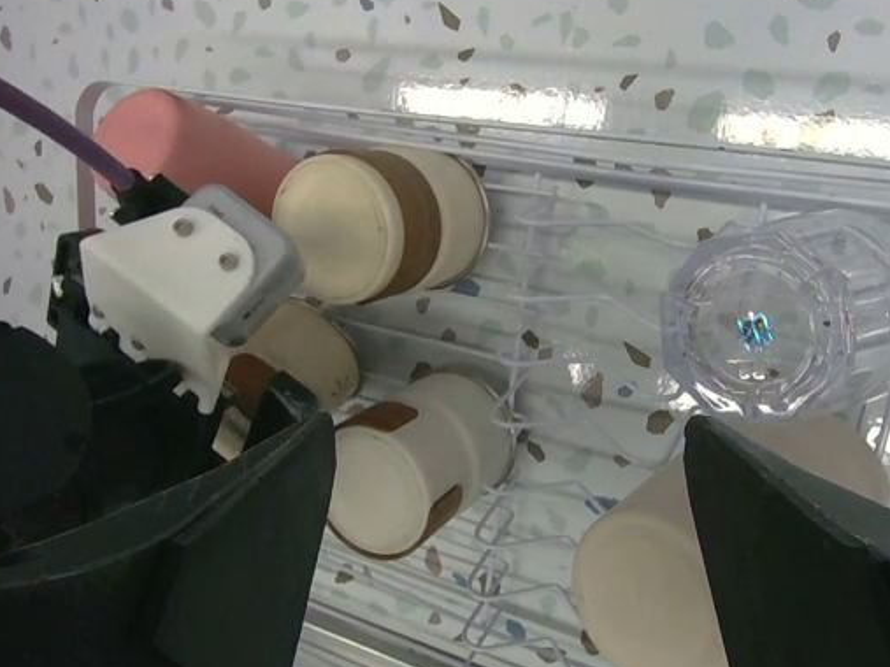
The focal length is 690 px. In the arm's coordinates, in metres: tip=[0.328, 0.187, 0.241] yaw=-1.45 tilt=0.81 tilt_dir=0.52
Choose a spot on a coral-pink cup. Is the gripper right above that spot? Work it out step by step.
Coral-pink cup: pixel (185, 146)
Spot straight below the gripper: (680, 325)
Error right in the picture ~ -0.198 m
Error up in the picture ~ 0.085 m
Picture right, in the arm's axes = (cos(yaw), sin(yaw)) = (cos(-1.45), sin(-1.45)) = (0.121, -0.993)
Picture up, in the arm's axes = (-sin(yaw), cos(yaw)) = (0.993, 0.121)
Move = error right * picture right + error up * picture up = -0.198 * (0.121, -0.993) + 0.085 * (0.993, 0.121) = (0.060, 0.207) m
Target = tip + move = (0.328, 0.187) + (0.060, 0.207) = (0.388, 0.394) m
Distance to move = sqrt(0.060**2 + 0.207**2) = 0.216 m
Lined up (within 0.02 m)? 0.216 >= 0.02, so no
